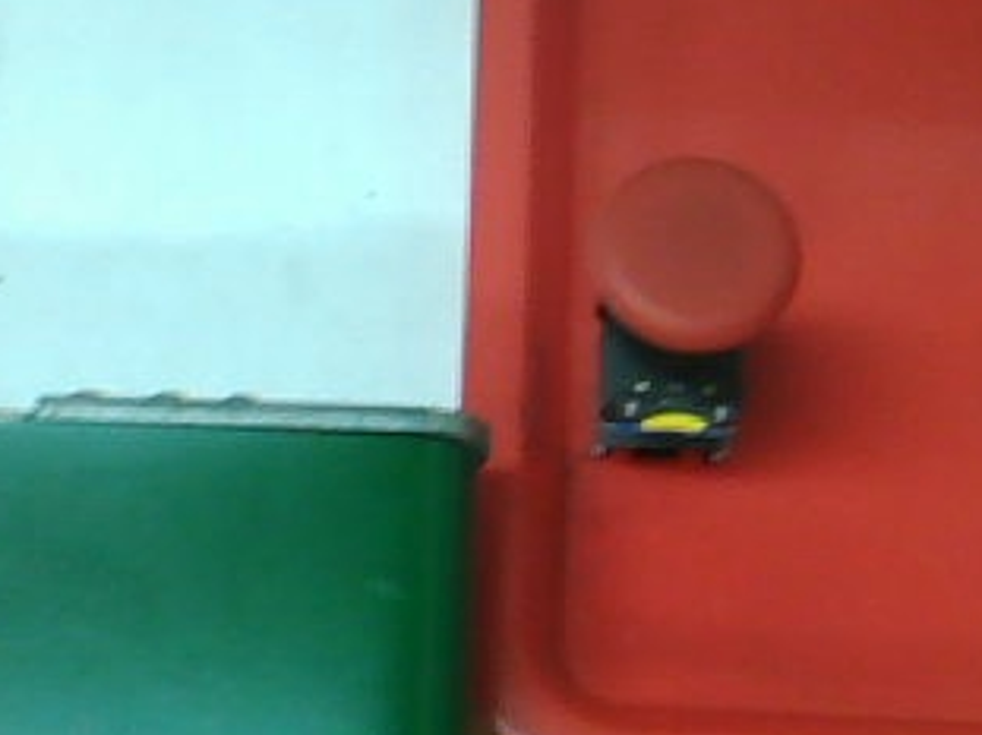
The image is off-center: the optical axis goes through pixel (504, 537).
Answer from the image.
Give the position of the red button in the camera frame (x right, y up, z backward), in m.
(0.034, 0.054, -0.286)
